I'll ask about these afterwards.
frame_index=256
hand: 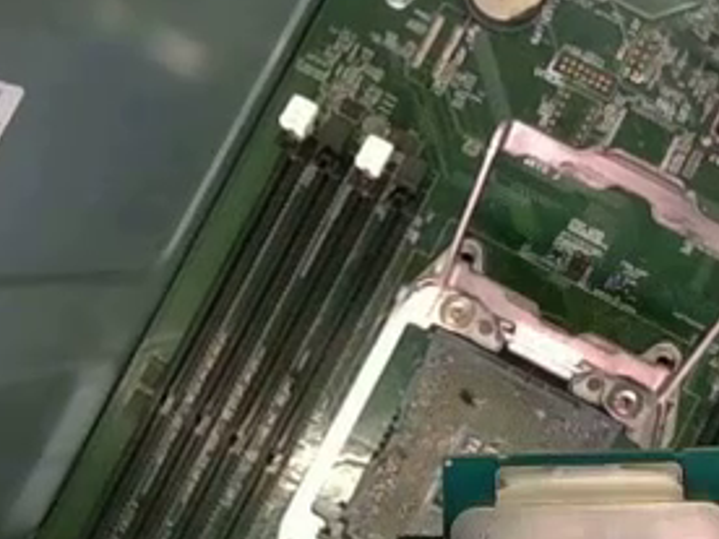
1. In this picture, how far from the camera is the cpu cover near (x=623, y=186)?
Around 0.251 meters
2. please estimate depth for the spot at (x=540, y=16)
Around 0.255 meters
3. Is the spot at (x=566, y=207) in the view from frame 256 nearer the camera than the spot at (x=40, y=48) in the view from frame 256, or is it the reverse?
The spot at (x=40, y=48) in the view from frame 256
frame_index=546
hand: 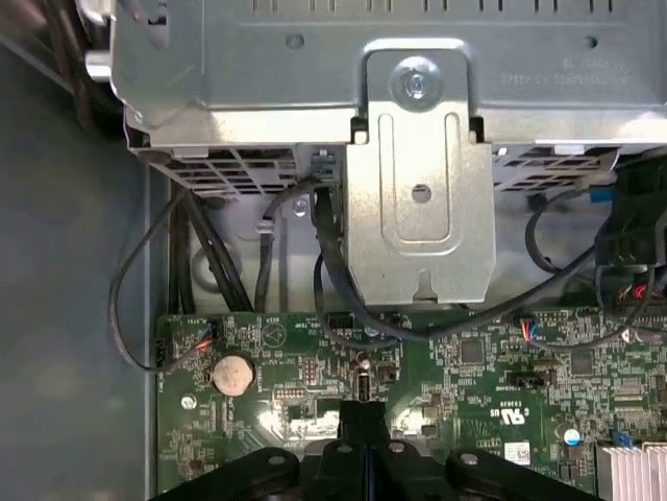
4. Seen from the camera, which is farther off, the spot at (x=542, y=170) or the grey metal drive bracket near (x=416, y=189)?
The spot at (x=542, y=170)
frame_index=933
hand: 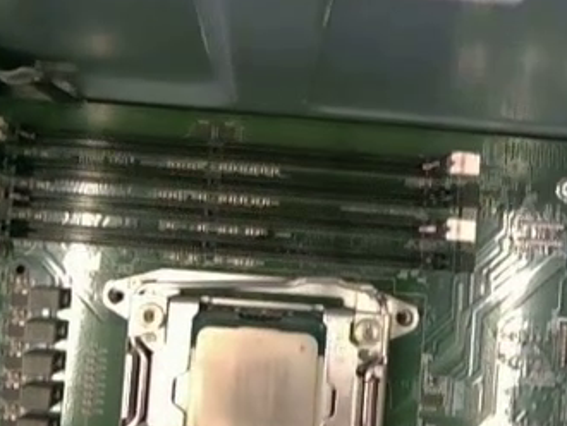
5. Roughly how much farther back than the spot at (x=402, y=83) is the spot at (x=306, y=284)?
Around 0.034 meters
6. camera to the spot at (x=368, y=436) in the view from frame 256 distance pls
Around 0.263 meters
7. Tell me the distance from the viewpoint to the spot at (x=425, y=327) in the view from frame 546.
Around 0.215 meters
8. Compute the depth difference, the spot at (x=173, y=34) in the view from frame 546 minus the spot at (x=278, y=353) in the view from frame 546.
Around -0.106 meters
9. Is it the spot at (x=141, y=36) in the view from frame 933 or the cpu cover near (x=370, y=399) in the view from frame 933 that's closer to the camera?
The spot at (x=141, y=36) in the view from frame 933
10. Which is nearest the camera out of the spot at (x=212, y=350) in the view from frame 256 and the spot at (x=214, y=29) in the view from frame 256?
The spot at (x=214, y=29) in the view from frame 256
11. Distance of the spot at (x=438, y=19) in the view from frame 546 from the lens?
Around 0.138 meters
